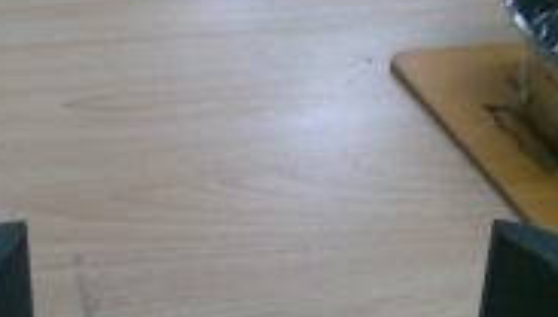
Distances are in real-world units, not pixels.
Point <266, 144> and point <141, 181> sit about 0.055 meters from each other.
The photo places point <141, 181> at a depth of 0.235 meters.
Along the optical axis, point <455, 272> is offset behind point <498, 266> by 0.132 meters.
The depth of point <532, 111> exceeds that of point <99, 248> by 0.088 meters.
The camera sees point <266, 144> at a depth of 0.266 meters.
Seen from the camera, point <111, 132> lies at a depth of 0.253 meters.
